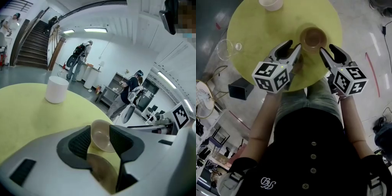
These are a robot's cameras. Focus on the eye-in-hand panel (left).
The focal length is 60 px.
Along the camera's viewing axis, point (65,84) is 20 cm out.
Of point (97,62) and point (59,82), the more remote from the camera is point (97,62).
Looking through the camera, point (75,86) is about 166 cm away.
From the lens, point (101,64) is about 176 cm away.
The direct distance between point (71,62) and point (75,86) works out to 82 cm.
